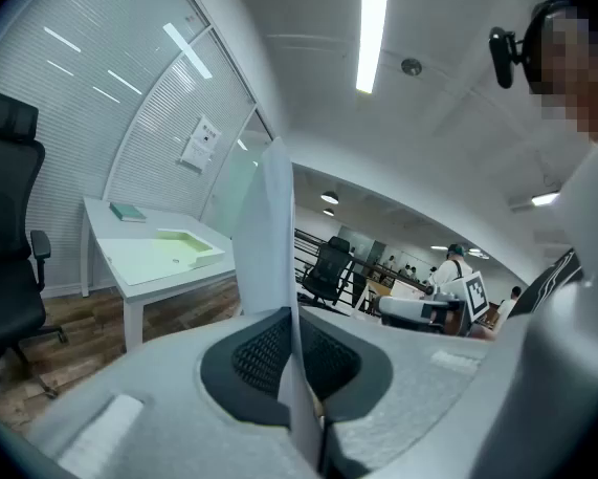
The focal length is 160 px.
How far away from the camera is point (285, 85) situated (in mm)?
1915

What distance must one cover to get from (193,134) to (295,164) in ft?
6.326

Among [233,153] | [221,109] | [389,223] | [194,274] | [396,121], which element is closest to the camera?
[194,274]

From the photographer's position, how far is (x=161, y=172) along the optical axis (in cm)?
104.0

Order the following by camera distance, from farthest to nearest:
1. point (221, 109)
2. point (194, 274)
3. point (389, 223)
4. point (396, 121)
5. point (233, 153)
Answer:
point (389, 223) > point (396, 121) > point (233, 153) > point (221, 109) > point (194, 274)

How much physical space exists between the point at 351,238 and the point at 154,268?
209.06 inches

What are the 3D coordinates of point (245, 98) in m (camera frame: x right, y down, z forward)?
(-0.644, -1.715, 1.448)

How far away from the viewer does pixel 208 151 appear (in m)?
1.413

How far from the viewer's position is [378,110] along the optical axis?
2.285 metres

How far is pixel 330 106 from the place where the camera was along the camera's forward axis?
8.232 ft

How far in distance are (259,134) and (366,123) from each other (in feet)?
6.627

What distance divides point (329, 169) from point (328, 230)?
2.859 meters

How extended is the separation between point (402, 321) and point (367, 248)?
5431 mm

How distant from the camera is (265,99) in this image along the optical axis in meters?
1.738

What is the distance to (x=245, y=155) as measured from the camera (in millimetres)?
2105

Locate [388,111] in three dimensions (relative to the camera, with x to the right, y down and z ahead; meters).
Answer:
(1.706, -2.382, 2.233)

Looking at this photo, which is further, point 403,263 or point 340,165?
point 403,263

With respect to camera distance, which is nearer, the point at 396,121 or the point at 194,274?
the point at 194,274

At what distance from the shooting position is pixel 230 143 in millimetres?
1652

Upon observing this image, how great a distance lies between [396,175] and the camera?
246.8 centimetres

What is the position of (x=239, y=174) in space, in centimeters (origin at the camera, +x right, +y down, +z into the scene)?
(-89.5, -97.0, 216.4)

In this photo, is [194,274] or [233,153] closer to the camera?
[194,274]

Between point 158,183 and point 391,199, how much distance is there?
323.8cm
